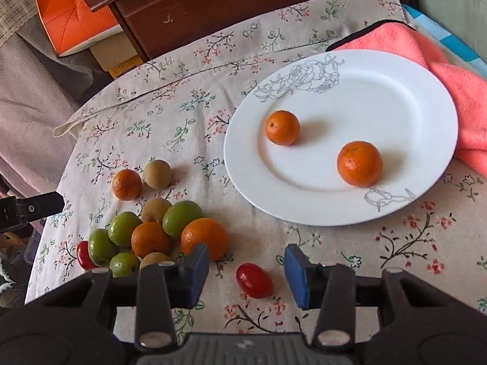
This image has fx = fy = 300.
the tomato located at column 253, row 281 max extent: 27 mm.
nearer item, the tomato located at column 253, row 281 vs the white plate: The tomato.
